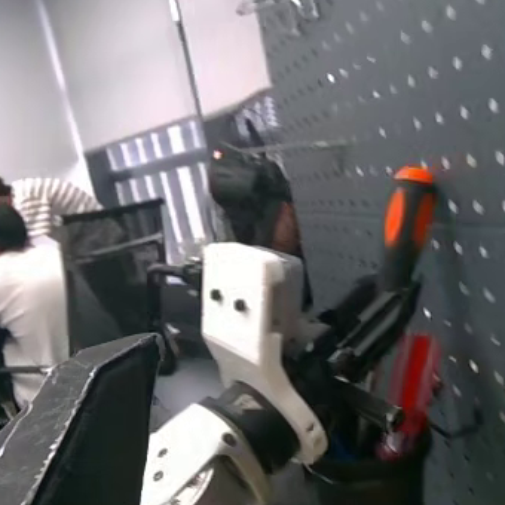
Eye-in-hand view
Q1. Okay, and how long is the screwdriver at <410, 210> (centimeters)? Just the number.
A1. 8.0

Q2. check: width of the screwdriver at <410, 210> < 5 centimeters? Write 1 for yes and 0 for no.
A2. 1

